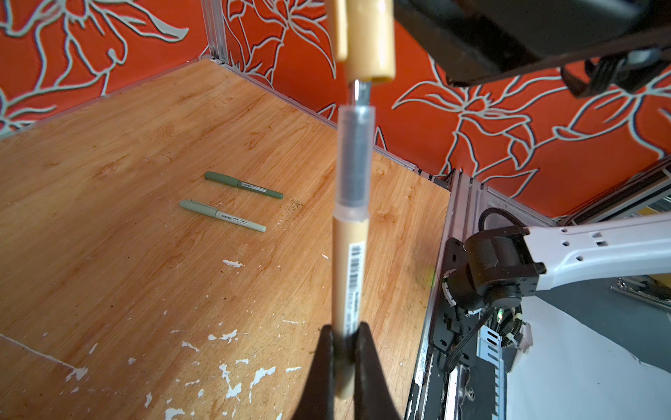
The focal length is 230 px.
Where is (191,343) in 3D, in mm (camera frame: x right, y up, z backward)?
(-181, -160, -284)

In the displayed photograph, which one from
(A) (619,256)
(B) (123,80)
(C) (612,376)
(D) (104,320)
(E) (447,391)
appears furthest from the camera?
(B) (123,80)

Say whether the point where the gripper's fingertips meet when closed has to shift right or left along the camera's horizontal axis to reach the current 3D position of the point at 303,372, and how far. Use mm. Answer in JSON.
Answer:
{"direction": "left", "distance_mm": 47}

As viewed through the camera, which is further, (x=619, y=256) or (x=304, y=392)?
(x=619, y=256)

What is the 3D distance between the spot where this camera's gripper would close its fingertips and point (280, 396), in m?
0.253

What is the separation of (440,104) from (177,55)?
65.4 cm

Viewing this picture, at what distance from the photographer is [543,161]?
51.3 cm

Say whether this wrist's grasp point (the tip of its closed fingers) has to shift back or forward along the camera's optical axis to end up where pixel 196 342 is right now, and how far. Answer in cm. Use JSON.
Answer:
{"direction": "forward", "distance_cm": 19.1}

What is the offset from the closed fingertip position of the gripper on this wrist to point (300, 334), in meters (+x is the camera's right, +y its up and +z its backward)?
(-0.054, -0.115, -0.222)

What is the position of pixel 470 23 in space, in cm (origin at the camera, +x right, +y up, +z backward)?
(4.1, 5.3, -7.5)

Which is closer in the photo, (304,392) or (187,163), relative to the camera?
(304,392)

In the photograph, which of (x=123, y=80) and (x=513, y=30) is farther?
(x=123, y=80)

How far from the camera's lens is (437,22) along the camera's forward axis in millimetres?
73

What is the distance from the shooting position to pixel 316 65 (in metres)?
0.595

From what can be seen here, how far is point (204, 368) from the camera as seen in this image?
10.79 inches

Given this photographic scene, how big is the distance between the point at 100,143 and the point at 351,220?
549 mm

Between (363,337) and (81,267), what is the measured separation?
406 mm

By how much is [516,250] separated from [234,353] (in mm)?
373

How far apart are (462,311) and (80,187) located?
61.9 cm

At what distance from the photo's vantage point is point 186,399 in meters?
0.257

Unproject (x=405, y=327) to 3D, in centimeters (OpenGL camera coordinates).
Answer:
(9.6, -17.6, -35.4)

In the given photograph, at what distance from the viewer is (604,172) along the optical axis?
1.561 feet

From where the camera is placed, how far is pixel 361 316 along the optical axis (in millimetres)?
348

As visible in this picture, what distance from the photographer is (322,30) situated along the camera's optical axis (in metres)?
0.537

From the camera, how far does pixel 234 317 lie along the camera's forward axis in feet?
1.017

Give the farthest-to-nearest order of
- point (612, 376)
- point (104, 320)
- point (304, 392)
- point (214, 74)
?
point (214, 74)
point (612, 376)
point (104, 320)
point (304, 392)

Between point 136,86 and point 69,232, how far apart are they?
0.339 meters
